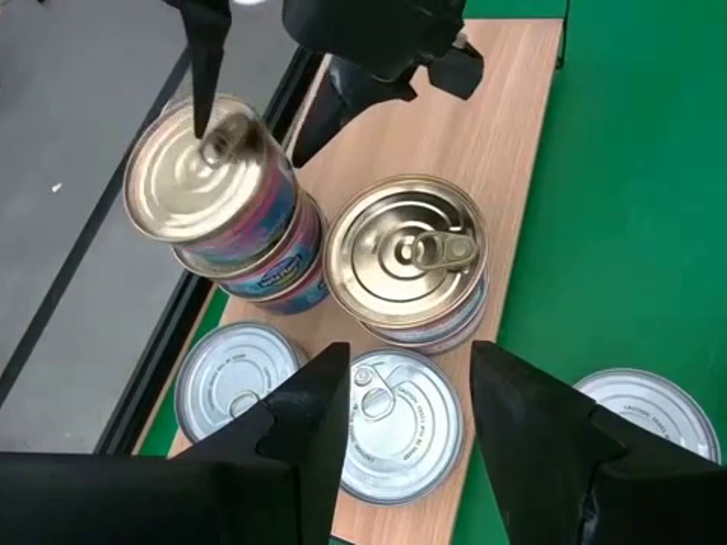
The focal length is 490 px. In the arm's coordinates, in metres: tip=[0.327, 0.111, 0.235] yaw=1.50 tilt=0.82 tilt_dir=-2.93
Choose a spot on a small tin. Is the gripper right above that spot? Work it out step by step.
Small tin: pixel (639, 394)
Spot straight below the gripper: (492, 451)
Gap right in the picture ≈ 0.088 m
Gap up in the picture ≈ 0.026 m
Picture right, in the arm's axes = (cos(yaw), sin(yaw)) = (cos(1.50), sin(1.50)) = (0.071, 0.997)
Picture up, in the arm's axes = (-sin(yaw), cos(yaw)) = (-0.997, 0.071)
Move = gap right × picture right + gap up × picture up = 0.088 × (0.071, 0.997) + 0.026 × (-0.997, 0.071) = (-0.020, 0.090) m
Target = tip + move = (0.327, 0.111) + (-0.020, 0.090) = (0.307, 0.201) m
Length of the move = √((-0.020)² + 0.090²) = 0.092 m
Lined up (within 0.02 m)? 0.092 ≥ 0.02, so no
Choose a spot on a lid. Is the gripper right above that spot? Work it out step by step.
Lid: pixel (403, 407)
Spot straight below the gripper: (492, 451)
Gap right in the picture ≈ -0.041 m
Gap up in the picture ≈ 0.019 m
Picture right, in the arm's axes = (cos(yaw), sin(yaw)) = (cos(1.50), sin(1.50)) = (0.071, 0.997)
Picture up, in the arm's axes = (-sin(yaw), cos(yaw)) = (-0.997, 0.071)
Move = gap right × picture right + gap up × picture up = -0.041 × (0.071, 0.997) + 0.019 × (-0.997, 0.071) = (-0.022, -0.040) m
Target = tip + move = (0.327, 0.111) + (-0.022, -0.040) = (0.305, 0.071) m
Length of the move = √((-0.022)² + (-0.040)²) = 0.046 m
Lined up (within 0.02 m)? 0.046 ≥ 0.02, so no
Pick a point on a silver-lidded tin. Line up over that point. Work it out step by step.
Silver-lidded tin: pixel (241, 361)
Spot straight below the gripper: (492, 451)
Gap right in the picture ≈ -0.147 m
Gap up in the picture ≈ 0.054 m
Picture right, in the arm's axes = (cos(yaw), sin(yaw)) = (cos(1.50), sin(1.50)) = (0.071, 0.997)
Picture up, in the arm's axes = (-sin(yaw), cos(yaw)) = (-0.997, 0.071)
Move = gap right × picture right + gap up × picture up = -0.147 × (0.071, 0.997) + 0.054 × (-0.997, 0.071) = (-0.064, -0.143) m
Target = tip + move = (0.327, 0.111) + (-0.064, -0.143) = (0.263, -0.032) m
Length of the move = √((-0.064)² + (-0.143)²) = 0.157 m
Lined up to begin with (within 0.02 m)? 0.157 ≥ 0.02, so no
